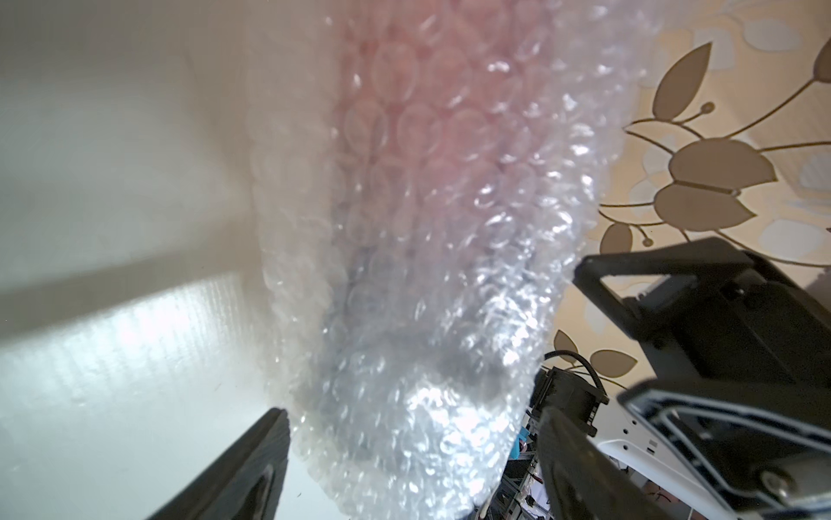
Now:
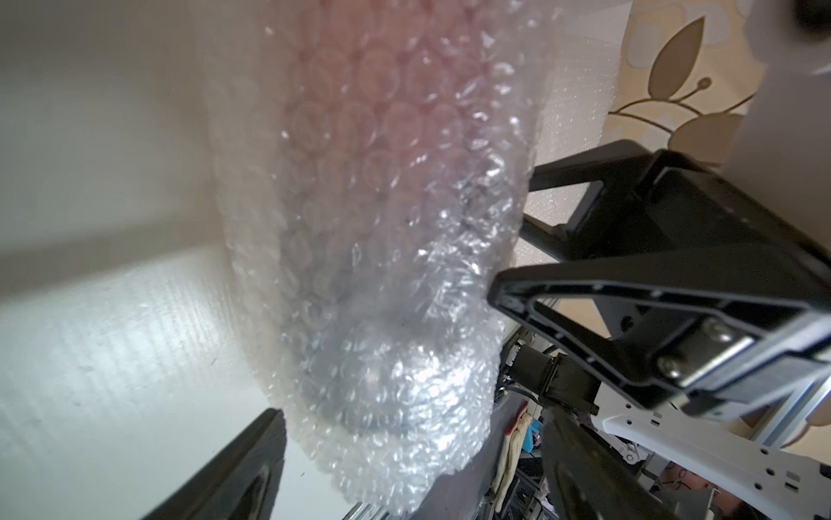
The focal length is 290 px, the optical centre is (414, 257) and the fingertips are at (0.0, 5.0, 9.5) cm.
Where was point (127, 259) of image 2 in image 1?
[137, 289]
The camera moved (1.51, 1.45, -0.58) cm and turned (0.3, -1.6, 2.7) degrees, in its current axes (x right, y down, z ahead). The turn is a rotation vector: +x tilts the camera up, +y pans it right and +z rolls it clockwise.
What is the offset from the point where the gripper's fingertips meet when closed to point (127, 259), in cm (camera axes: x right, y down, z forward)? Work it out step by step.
Same point in image 1: (137, 289)
Lens distortion: small
Corrected for the turn = (137, 289) rotated by (-0.3, 1.6, -2.7) degrees = (154, 302)
Shift in y = 302 - 259 = 43 px
Pixels from centre = 302 - 257 = 45 px
Depth = (focal length * move down - pixels from centre * move ahead) / shift = (290 * 1.45 - 45 * (-0.58)) / 43 = (420.5 - (-26.1)) / 43 = 446.6 / 43 = 10.4 cm
Right of the camera = (x - centre x) * depth / focal length = (127 - 414) * 10.4 / 290 = -10.3 cm
Down from the camera = (y - centre y) * depth / focal length = (259 - 257) * 10.4 / 290 = 0.1 cm
Offset = (right, down, depth) - fingertips = (-10.3, 0.1, 10.4) - (0.0, 5.0, 9.5) = (-10.3, -4.9, 0.9) cm
Between the fingers? no
